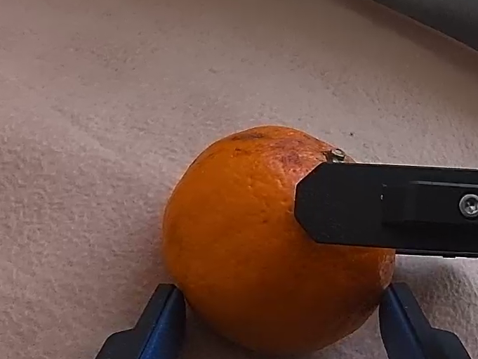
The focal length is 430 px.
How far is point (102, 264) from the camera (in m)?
0.125
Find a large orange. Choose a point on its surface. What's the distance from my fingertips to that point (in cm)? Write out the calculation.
Where the fingertips would meet: at (282, 293), depth ≈ 13.1 cm
Large orange: at (281, 292), depth ≈ 10.2 cm
Ahead = object depth − fingertip depth = 10.2 − 13.1 = -2.9 cm
Right of the fingertips ≈ 0.0 cm
Down from the fingertips ≈ -0.8 cm
Distance = √(ahead² + right² + down²) = √((-2.9)² + 0.0² + (-0.8)²) = 3.0 cm
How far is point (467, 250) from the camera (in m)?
0.087
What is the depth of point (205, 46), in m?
0.226
